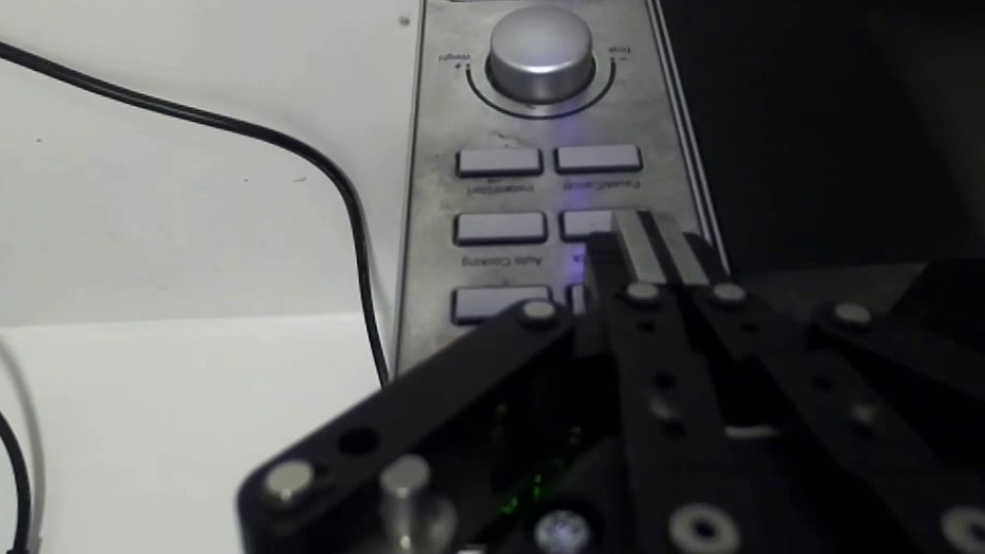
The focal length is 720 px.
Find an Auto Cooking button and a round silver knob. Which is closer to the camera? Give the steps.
Auto Cooking button: at (500, 229), depth ~ 18.3 cm
Round silver knob: at (542, 51), depth ~ 21.0 cm
Comparison: 18.3 < 21.0
Closer to the camera: Auto Cooking button
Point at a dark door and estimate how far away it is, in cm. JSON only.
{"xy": [893, 99], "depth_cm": 21.1}
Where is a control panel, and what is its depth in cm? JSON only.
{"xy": [439, 140], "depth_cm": 20.3}
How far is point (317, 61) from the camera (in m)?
0.332
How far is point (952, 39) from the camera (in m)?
0.226
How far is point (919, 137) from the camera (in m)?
0.202
